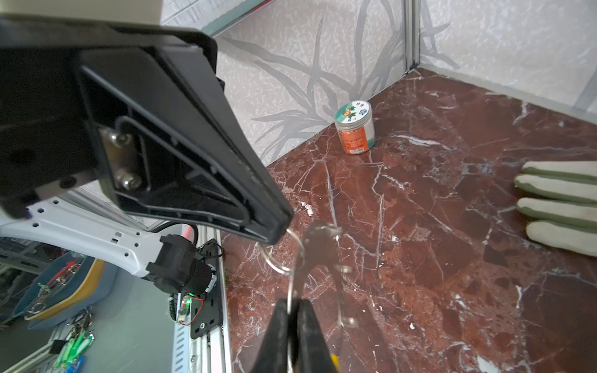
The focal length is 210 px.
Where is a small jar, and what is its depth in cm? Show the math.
Location: (353, 121)
Endpoints: (337, 130), (372, 125)
Size in pixels = sqrt((372 - 337)**2 + (130 - 125)**2) = 35 px
Physical size ~ 7.9 cm
Depth = focal length * physical size / size in pixels = 210 * 7.9 / 35 = 47.4 cm
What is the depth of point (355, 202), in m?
0.44
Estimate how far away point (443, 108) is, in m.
0.49
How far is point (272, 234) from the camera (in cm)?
8.1
